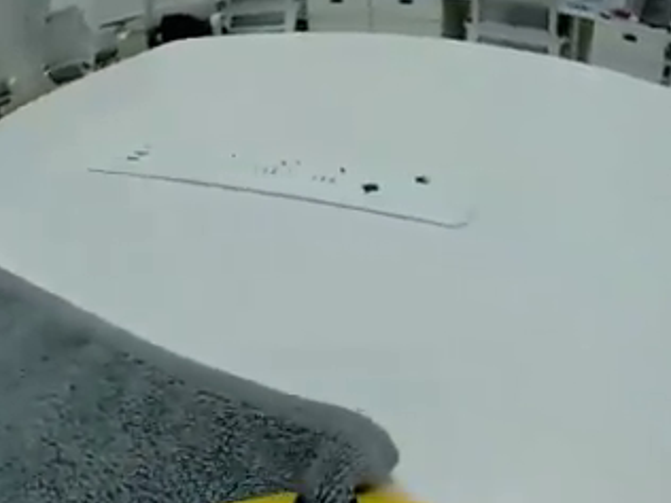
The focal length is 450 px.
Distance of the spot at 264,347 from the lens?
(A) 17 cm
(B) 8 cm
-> A
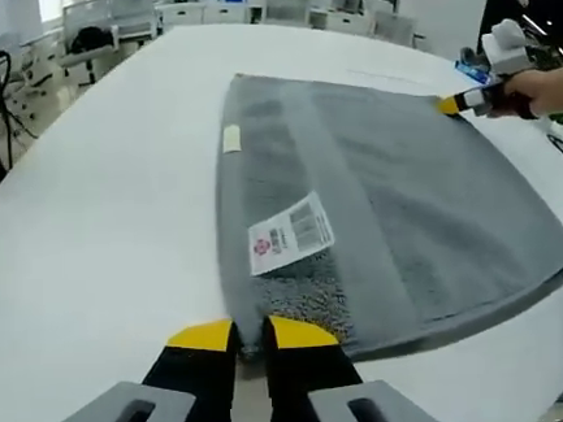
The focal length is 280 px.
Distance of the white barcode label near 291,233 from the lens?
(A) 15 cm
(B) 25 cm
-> A
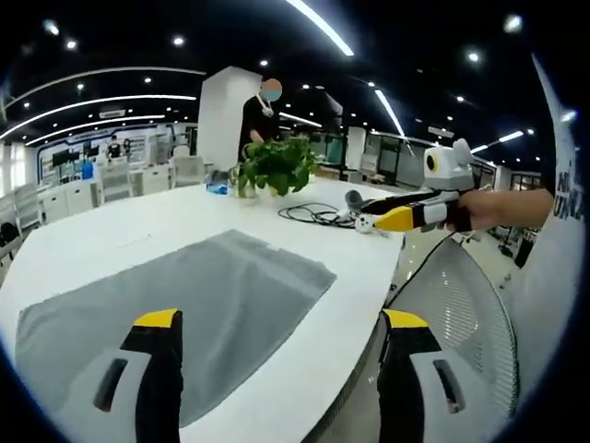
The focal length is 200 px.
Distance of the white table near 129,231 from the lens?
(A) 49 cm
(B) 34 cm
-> A
